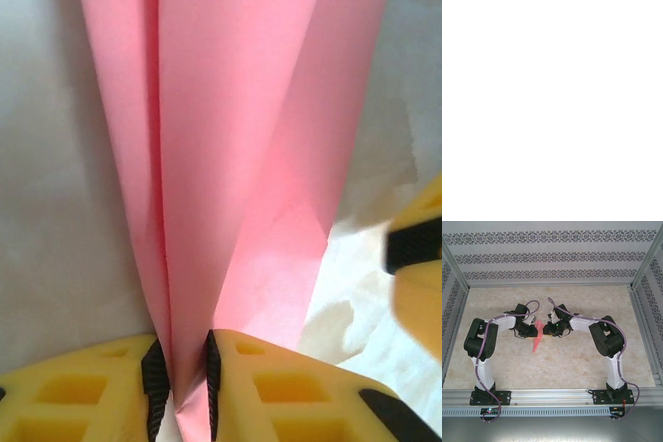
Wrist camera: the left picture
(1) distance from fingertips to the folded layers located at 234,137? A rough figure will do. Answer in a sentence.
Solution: The straight-line distance between the gripper tips and the folded layers located at 234,137 is 5 centimetres.
